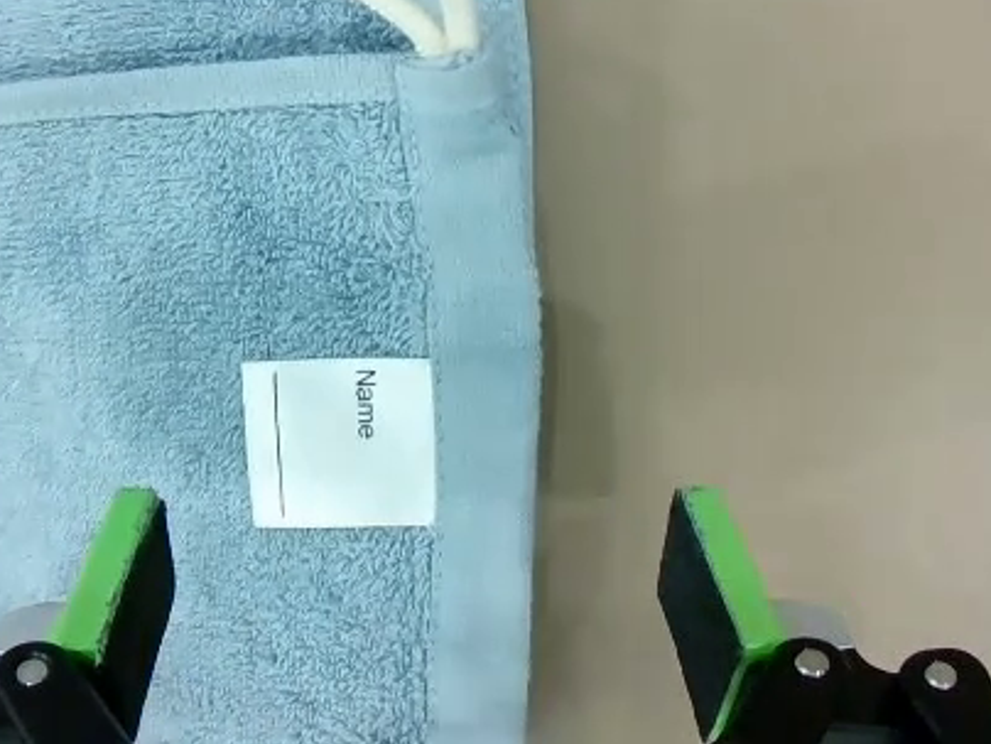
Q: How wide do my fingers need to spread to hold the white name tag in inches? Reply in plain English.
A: Measured across, the white name tag comes to 1.4 in.
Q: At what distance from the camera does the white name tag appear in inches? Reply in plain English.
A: The white name tag appears at a camera distance of 6.4 in.
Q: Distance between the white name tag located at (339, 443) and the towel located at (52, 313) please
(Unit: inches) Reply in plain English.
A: A straight line from the white name tag to the towel would be 2.4 in long.
